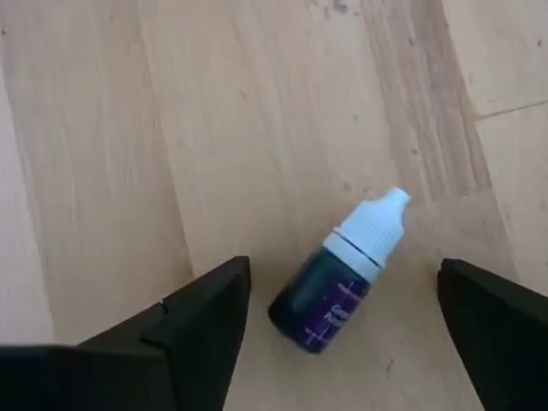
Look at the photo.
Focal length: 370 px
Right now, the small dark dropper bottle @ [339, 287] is 1.2 centimetres from the gripper tips.
